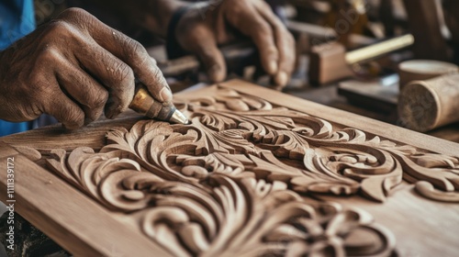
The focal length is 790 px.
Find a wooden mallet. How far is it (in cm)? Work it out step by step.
Location: (341, 60)
Endpoints: (309, 70), (413, 39)
Apparent span = √((413 - 309)² + (70 - 39)²) = 109 px
Physical span ≈ 20.0 cm
Depth = focal length · physical span / apparent span = 790 · 20.0 / 109 = 145.0 cm
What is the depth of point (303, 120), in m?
1.079
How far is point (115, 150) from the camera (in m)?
0.989
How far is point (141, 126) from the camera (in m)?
1.066
